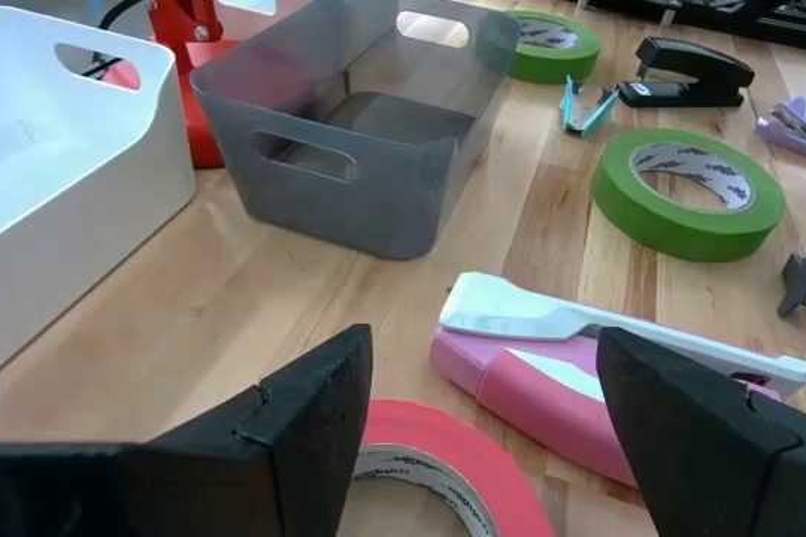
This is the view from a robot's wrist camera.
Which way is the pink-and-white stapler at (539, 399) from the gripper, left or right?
right
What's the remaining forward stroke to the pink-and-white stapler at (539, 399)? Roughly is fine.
around 7 centimetres
